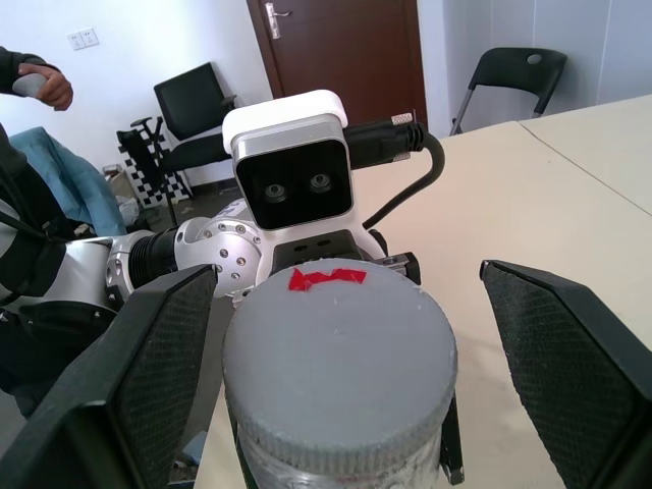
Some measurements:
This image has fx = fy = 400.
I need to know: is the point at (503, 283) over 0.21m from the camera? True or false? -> False.
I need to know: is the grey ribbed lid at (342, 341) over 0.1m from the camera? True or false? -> False.
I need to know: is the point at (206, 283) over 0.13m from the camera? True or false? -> False.
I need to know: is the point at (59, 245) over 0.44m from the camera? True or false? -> False.
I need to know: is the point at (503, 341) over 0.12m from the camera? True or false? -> False.
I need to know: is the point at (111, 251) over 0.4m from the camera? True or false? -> False.
